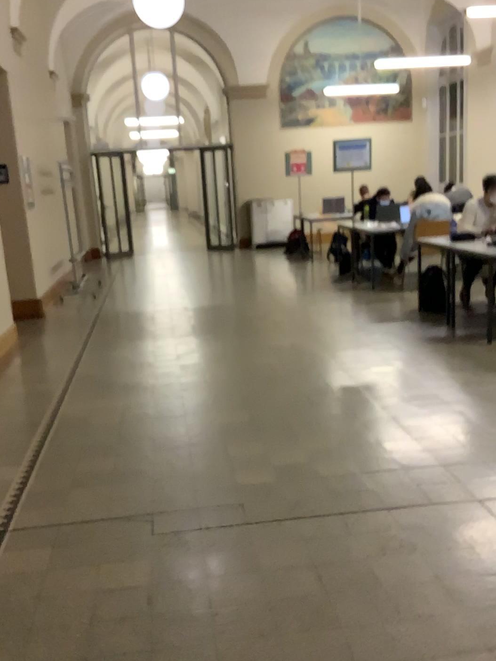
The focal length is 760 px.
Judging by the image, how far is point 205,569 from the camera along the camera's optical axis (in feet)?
8.98

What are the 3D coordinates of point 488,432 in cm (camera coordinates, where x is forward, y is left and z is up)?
(387, -123, -52)

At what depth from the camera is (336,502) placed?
3.21 metres

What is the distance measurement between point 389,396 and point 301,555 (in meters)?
1.94

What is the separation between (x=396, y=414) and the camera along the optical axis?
13.9ft

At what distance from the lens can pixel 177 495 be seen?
11.2 ft

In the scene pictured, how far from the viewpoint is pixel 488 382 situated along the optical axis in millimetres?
4691

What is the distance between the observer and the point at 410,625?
2.31 m

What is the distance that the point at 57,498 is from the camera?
11.3ft

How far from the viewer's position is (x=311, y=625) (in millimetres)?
2342

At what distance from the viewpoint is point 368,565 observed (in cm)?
267

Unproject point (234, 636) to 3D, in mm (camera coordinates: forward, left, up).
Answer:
(2317, 43, -953)

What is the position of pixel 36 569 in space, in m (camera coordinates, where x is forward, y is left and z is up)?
(2.82, 0.80, -0.91)
